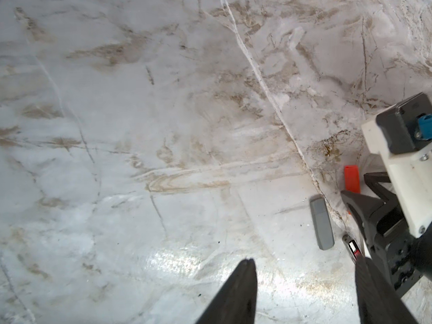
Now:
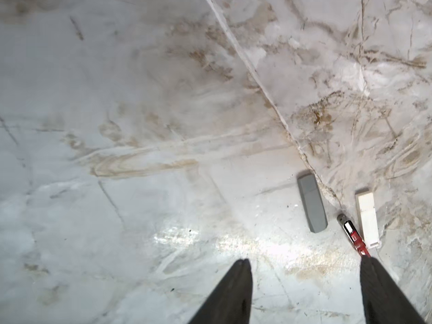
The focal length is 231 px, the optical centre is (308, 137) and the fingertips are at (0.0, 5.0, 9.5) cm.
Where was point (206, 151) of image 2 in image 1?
[237, 175]
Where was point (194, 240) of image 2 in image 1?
[221, 251]
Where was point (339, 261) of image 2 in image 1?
[343, 278]
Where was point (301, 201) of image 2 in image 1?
[313, 221]
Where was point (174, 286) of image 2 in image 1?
[201, 292]
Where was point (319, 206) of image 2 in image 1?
[327, 226]
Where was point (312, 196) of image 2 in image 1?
[322, 217]
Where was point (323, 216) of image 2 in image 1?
[330, 236]
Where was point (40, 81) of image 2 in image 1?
[118, 114]
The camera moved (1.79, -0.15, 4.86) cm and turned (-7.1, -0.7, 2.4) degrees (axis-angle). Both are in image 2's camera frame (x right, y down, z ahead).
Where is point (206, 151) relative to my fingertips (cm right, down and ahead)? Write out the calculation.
Match in image 1: (237, 175)
Lens distortion: small
Without the rotation = (237, 175) rotated by (7.1, 0.7, -2.4) degrees = (242, 149)
Disparity in x = 242 - 206 = 36 px
Pixels from centre = 242 - 308 = -66 px
Depth = (focal length · move right - pixels from centre · move ahead) / disparity = (231 · 1.79 - (-66) · 4.86) / 36 = (413.49 - (-320.76)) / 36 = 734.25 / 36 = 20.4 cm
Right of the camera = (x - centre x) · depth / focal length = (206 - 308) · 20.4 / 231 = -9.0 cm
Down from the camera = (y - centre y) · depth / focal length = (151 - 137) · 20.4 / 231 = 1.2 cm
Offset = (right, down, depth) - fingertips = (-9.0, 1.2, 20.4) - (0.0, 5.0, 9.5) = (-9.0, -3.8, 10.9) cm
Between the fingers? no
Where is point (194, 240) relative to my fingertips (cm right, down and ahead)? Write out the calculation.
Match in image 1: (221, 251)
Lens distortion: small
Without the rotation = (221, 251) rotated by (7.1, 0.7, -2.4) degrees = (233, 220)
Disparity in x = 233 - 194 = 39 px
Pixels from centre = 233 - 308 = -75 px
Depth = (focal length · move right - pixels from centre · move ahead) / disparity = (231 · 1.79 - (-75) · 4.86) / 39 = (413.49 - (-364.5)) / 39 = 777.99 / 39 = 19.9 cm
Right of the camera ≈ -9.8 cm
Down from the camera ≈ 8.3 cm
Offset = (right, down, depth) - fingertips = (-9.8, 8.3, 19.9) - (0.0, 5.0, 9.5) = (-9.8, 3.3, 10.4) cm
Between the fingers? no
